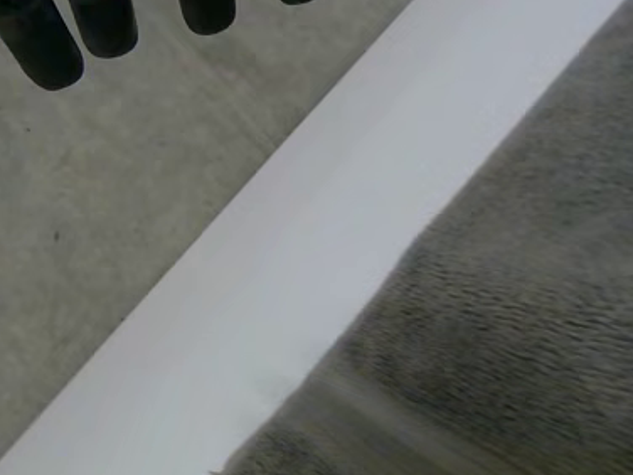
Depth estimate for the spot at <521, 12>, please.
51.9 cm

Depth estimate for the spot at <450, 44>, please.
57.4 cm

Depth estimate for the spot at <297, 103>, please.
70.0 cm

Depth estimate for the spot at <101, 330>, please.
62.8 cm

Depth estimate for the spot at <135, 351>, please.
56.2 cm

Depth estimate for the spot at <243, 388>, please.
39.9 cm

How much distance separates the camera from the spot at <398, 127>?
52.2 cm

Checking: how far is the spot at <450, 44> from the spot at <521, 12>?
7.1 cm

